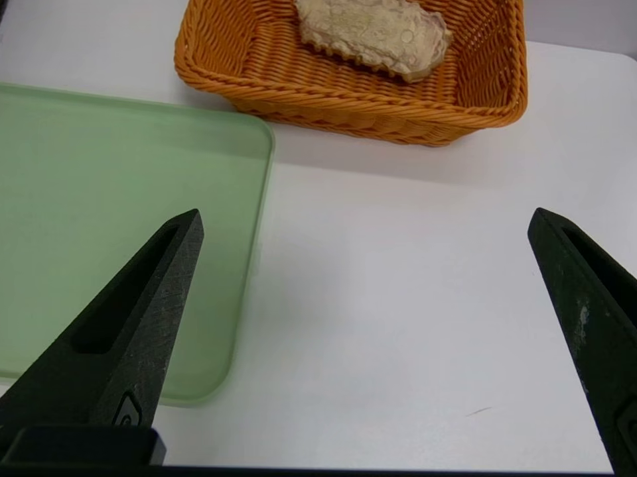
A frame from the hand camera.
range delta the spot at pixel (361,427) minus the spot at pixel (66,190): -6.7 cm
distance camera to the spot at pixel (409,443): 32.6 cm
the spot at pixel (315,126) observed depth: 42.9 cm
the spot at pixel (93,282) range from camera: 36.4 cm
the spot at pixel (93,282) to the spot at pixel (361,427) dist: 25.0 cm
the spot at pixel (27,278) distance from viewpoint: 36.3 cm
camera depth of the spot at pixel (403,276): 37.9 cm
